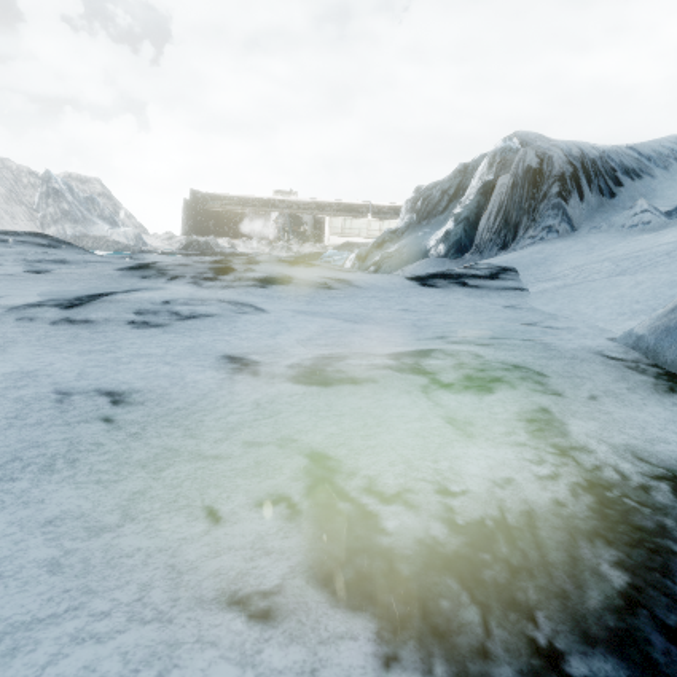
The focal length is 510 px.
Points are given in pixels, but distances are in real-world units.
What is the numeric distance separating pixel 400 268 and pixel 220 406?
12550 millimetres

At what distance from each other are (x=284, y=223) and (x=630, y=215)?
165 ft

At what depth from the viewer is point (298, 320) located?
3868 millimetres

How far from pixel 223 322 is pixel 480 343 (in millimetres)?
1723

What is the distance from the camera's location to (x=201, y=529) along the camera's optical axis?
1182 mm

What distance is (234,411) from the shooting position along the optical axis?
1846 millimetres

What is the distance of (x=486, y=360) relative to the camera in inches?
101

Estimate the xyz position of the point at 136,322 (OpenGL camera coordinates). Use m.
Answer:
(-1.36, 0.12, -3.40)

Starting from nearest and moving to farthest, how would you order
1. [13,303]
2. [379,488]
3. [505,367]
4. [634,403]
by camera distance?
[379,488] < [634,403] < [505,367] < [13,303]

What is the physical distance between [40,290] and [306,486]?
16.4 ft

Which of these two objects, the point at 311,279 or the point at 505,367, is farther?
the point at 311,279

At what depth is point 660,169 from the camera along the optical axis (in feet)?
37.9

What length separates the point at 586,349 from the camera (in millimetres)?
3023

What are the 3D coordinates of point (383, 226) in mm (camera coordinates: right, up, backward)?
(4199, 10673, -47713)

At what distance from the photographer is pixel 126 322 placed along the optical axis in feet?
11.1

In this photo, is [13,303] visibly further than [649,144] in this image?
No

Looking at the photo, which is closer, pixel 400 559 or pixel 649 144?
pixel 400 559

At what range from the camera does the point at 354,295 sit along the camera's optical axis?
5.97 meters

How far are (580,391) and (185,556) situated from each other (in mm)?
1830

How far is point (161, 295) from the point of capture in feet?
14.4

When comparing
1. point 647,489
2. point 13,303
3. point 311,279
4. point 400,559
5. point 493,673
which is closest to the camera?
point 493,673

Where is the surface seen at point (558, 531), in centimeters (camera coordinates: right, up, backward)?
(52, -45, -125)

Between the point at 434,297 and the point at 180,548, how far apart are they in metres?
5.35
